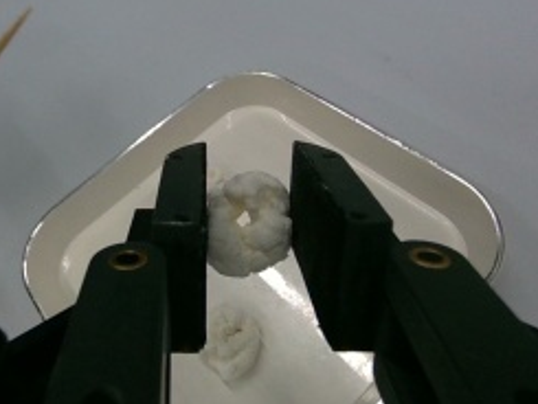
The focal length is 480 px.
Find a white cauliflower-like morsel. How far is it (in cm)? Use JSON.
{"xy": [236, 334], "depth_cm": 17.0}
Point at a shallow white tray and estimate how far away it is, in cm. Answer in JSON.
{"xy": [253, 113], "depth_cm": 24.6}
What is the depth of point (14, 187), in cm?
26.3
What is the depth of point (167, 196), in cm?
8.3
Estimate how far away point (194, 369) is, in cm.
17.4
